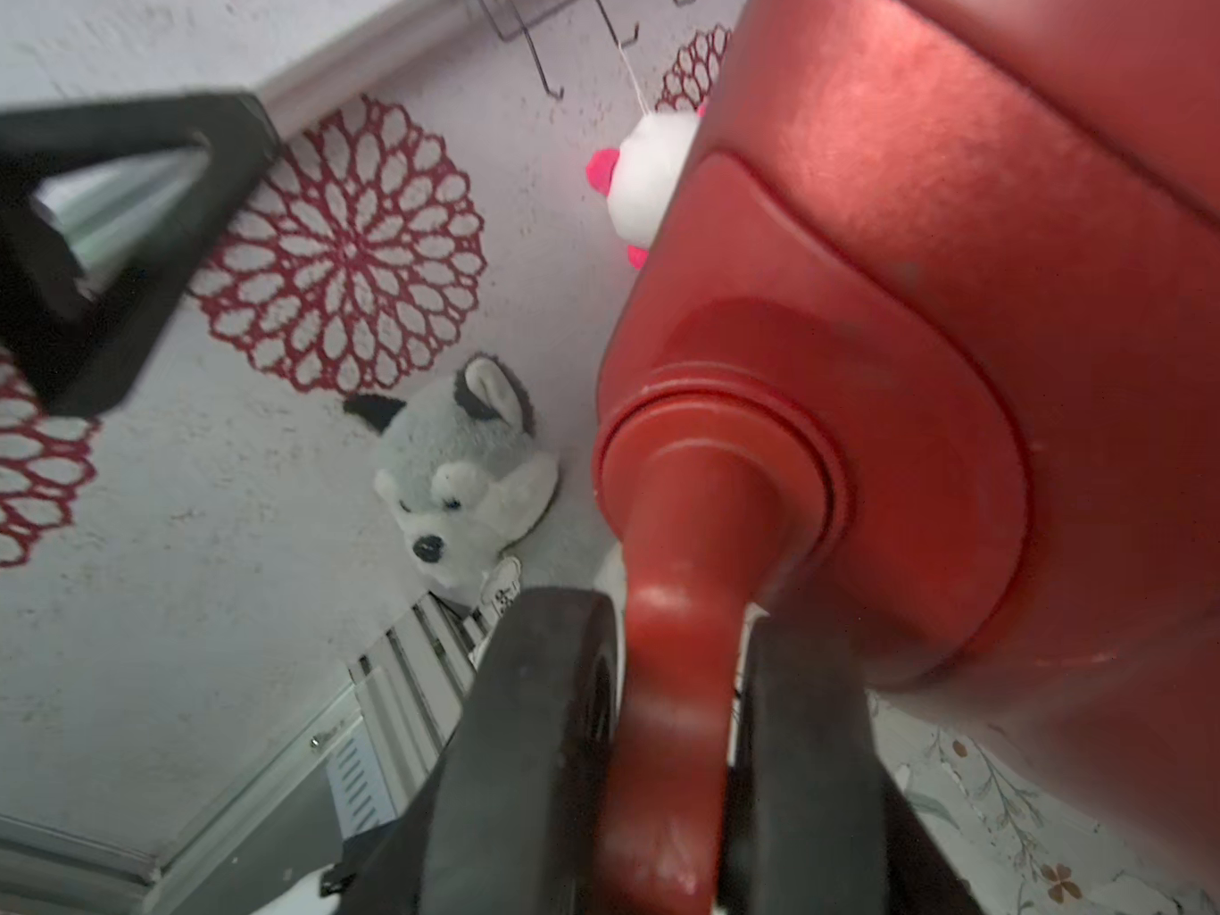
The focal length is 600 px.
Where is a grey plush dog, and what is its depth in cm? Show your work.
Position in the image: (476, 492)
Edges: (402, 536), (560, 471)
Size in pixels = sqrt((560 - 402)^2 + (536 - 471)^2) = 171 px
True size ≈ 10.2 cm
Depth = focal length * true size / size in pixels = 600 * 10.2 / 171 = 35.8 cm
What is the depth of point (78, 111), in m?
0.14
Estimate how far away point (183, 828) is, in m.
0.51
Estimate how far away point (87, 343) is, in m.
0.14
